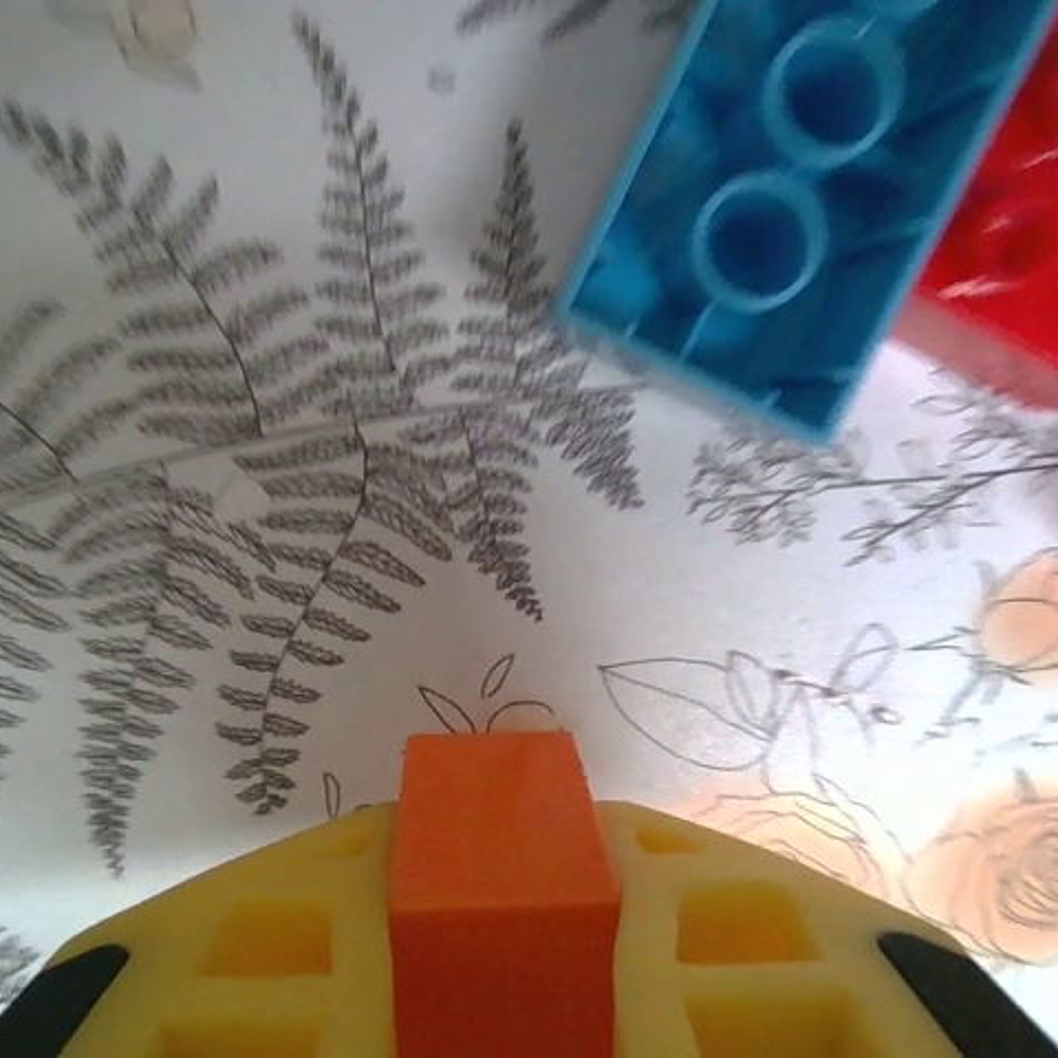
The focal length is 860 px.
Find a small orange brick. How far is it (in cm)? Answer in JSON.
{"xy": [505, 871], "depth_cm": 7.0}
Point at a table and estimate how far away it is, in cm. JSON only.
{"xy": [106, 441], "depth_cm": 10.8}
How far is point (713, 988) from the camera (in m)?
0.058
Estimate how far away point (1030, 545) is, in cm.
11.5
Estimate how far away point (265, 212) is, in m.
0.105
